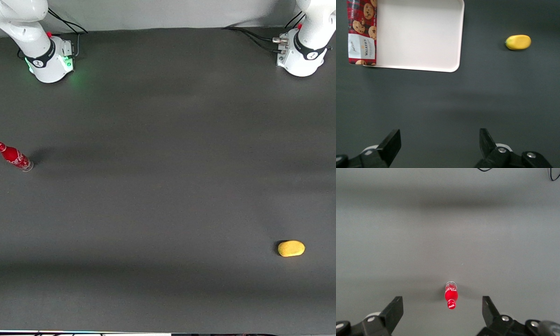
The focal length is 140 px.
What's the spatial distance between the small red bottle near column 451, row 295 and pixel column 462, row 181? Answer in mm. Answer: 478
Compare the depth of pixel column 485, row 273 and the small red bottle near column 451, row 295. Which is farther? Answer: pixel column 485, row 273
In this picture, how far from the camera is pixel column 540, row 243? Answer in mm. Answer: 626
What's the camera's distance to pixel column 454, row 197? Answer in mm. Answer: 609
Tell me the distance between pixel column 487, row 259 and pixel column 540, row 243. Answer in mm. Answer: 247
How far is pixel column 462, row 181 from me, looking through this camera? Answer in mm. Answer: 599
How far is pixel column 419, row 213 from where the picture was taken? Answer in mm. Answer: 614
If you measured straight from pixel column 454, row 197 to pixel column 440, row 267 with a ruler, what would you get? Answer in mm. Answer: 316
